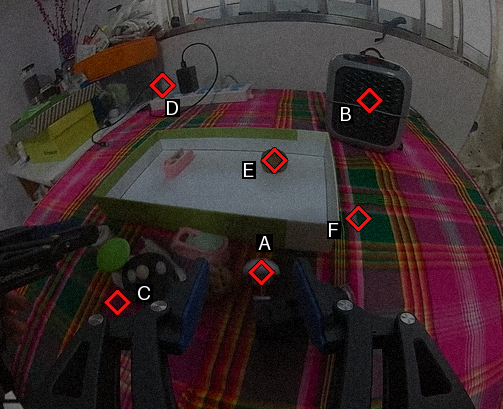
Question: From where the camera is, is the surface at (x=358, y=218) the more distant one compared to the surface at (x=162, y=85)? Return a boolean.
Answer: false

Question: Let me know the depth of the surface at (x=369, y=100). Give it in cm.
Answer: 22.8

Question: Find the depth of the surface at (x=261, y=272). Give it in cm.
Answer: 14.2

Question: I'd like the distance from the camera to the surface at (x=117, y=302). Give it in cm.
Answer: 14.5

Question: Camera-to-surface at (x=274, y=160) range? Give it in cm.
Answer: 23.4

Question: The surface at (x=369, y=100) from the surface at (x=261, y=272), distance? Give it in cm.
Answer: 24.3

